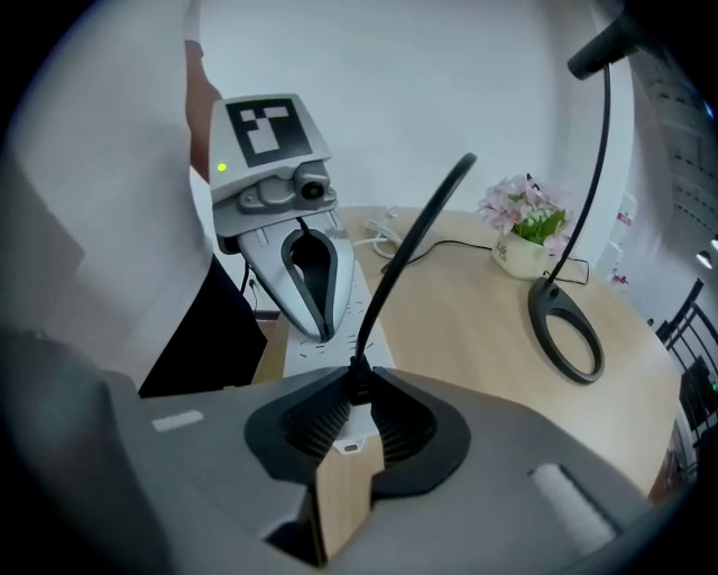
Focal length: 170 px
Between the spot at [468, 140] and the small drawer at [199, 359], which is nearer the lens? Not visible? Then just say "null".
null
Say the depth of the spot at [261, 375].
Around 144 millimetres.
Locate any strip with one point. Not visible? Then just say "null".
[338, 343]
